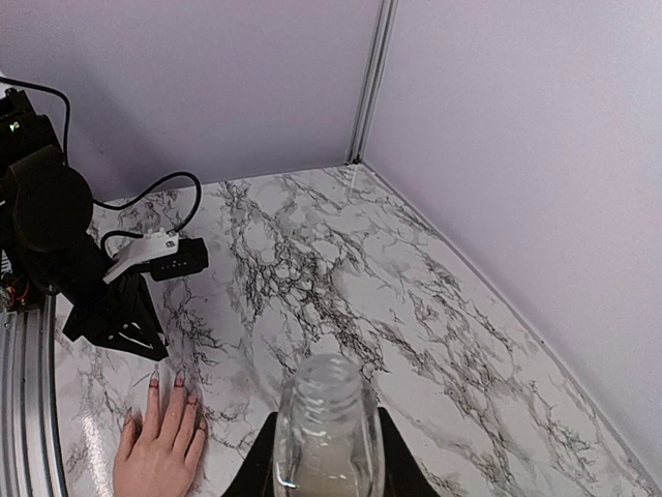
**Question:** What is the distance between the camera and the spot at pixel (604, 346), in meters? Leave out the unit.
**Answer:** 0.428

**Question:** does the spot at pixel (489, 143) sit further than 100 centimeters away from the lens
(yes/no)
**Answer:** no

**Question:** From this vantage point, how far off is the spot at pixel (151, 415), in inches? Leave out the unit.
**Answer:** 12.8

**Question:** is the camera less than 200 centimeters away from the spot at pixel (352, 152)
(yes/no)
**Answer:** yes

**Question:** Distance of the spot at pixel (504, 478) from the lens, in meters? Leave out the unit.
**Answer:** 0.339

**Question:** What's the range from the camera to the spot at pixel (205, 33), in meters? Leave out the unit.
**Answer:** 0.573

